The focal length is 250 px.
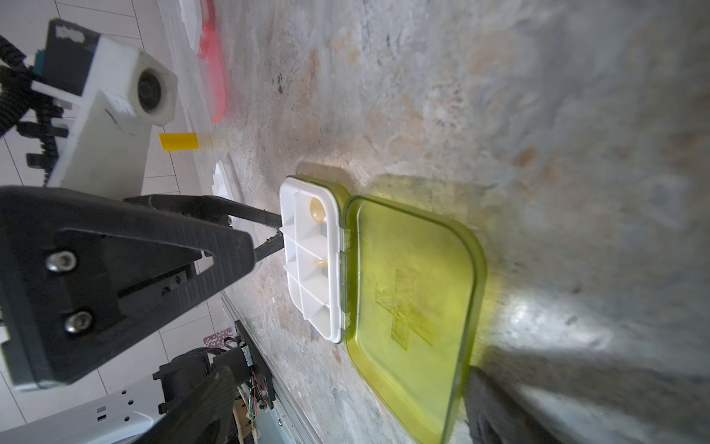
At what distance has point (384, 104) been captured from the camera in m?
0.105

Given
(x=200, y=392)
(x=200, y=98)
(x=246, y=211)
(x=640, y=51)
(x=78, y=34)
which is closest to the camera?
(x=640, y=51)

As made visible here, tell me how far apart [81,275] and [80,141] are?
0.073 meters

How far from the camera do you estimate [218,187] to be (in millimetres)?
333

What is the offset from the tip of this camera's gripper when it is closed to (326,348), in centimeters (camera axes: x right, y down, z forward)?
(-1.5, 3.8, 11.4)

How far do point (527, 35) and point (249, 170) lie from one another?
260 mm

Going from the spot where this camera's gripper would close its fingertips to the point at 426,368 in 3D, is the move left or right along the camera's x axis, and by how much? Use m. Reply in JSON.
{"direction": "right", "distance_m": 0.037}

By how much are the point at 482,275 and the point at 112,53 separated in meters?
0.200

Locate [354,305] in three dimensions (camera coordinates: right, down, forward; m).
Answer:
(0.006, 0.039, 0.149)

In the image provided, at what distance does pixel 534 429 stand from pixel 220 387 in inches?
3.61

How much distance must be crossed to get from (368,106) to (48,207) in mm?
122

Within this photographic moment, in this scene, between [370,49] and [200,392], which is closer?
[200,392]

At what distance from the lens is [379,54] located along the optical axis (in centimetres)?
10.1

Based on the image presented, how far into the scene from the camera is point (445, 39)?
8.0 cm

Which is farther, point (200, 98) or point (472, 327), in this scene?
point (200, 98)

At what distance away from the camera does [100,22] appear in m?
0.539

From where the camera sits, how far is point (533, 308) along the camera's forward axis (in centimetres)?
7.6

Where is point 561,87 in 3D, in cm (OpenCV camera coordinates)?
(5.3, -3.4, 6.1)

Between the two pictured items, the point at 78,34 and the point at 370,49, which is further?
the point at 78,34

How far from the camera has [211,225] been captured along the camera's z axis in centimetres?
10.4

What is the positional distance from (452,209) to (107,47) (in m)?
0.186

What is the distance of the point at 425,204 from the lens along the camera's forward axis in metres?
0.099

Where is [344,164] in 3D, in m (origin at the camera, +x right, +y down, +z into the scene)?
(0.000, -0.036, 0.136)

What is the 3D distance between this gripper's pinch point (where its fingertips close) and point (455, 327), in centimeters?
4.6

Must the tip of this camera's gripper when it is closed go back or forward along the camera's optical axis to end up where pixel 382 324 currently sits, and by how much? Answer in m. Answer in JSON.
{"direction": "forward", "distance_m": 0.038}

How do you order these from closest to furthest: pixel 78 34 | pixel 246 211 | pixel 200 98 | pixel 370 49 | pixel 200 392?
pixel 200 392 < pixel 370 49 < pixel 78 34 < pixel 246 211 < pixel 200 98

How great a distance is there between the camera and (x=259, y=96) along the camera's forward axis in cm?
20.8
